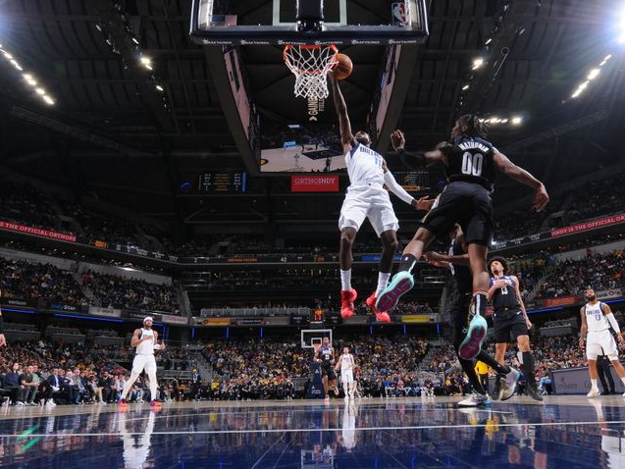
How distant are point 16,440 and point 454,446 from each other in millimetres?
2810

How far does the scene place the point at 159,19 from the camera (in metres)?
18.0

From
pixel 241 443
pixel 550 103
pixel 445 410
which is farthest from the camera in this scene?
pixel 550 103

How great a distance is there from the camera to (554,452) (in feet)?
6.73

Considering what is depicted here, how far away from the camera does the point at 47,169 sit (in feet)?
111

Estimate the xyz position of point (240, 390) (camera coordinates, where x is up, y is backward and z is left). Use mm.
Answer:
(-7568, -23913, 3467)

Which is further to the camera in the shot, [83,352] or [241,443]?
[83,352]

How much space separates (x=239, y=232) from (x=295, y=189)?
13534 millimetres

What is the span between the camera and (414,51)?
48.3 ft

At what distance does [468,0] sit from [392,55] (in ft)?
13.0

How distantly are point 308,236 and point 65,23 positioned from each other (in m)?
23.5

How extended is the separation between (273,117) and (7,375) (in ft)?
55.1

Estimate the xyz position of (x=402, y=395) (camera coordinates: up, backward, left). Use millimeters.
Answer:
(-7794, -23477, -4377)

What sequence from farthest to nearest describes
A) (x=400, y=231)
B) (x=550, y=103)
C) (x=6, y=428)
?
(x=400, y=231), (x=550, y=103), (x=6, y=428)

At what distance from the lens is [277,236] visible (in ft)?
128

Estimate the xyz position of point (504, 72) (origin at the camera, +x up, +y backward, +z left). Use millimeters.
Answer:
(7646, -22529, -9065)

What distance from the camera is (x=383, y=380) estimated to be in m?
23.9

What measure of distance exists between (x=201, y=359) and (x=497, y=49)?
24.8 metres

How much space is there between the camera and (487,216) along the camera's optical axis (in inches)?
162

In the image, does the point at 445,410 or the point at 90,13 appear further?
the point at 90,13

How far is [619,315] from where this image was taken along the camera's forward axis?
27482 millimetres

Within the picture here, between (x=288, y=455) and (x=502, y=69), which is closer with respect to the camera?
(x=288, y=455)

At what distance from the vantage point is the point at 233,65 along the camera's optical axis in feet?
58.0
